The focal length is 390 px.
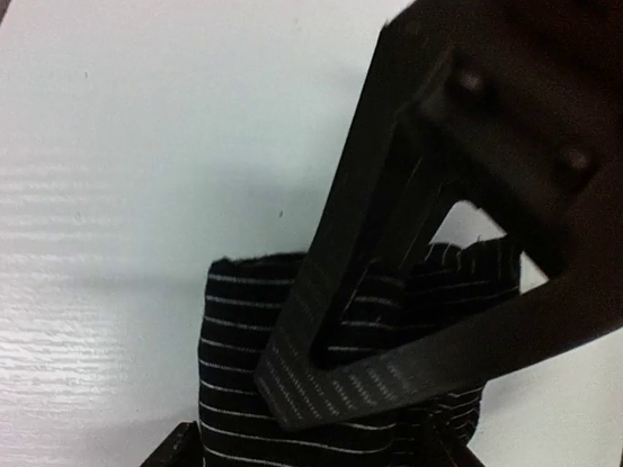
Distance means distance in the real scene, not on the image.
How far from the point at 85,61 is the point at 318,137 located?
84 millimetres

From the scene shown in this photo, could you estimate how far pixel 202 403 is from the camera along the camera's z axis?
89 millimetres

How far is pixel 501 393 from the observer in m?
0.148

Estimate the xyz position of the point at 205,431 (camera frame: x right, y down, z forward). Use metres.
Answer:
(-0.026, 0.048, 0.083)

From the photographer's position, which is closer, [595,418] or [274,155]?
[274,155]

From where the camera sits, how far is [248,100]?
12.4 centimetres

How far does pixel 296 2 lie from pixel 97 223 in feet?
0.378

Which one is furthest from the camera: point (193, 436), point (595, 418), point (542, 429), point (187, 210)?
point (595, 418)

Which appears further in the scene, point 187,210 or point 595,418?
point 595,418

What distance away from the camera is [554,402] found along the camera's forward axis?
16.5 cm

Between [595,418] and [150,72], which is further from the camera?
[595,418]

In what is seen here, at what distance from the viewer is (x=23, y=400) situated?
8.0 centimetres

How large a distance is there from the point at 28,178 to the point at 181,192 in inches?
1.88

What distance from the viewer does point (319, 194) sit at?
0.128 metres

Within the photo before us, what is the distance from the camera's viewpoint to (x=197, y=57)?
0.119 metres

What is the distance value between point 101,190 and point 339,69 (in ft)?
0.319

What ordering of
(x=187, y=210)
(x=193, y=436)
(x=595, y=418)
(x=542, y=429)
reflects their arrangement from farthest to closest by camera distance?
1. (x=595, y=418)
2. (x=542, y=429)
3. (x=187, y=210)
4. (x=193, y=436)

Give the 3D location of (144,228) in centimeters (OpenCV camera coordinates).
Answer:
(-4.7, -0.2, 10.4)

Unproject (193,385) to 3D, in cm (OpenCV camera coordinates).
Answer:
(-3.4, 4.3, 10.1)

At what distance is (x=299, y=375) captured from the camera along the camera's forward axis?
0.250 feet

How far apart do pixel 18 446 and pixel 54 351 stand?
3.2 centimetres

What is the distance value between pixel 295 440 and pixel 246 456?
0.013 metres

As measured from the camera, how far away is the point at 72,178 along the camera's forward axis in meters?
0.097
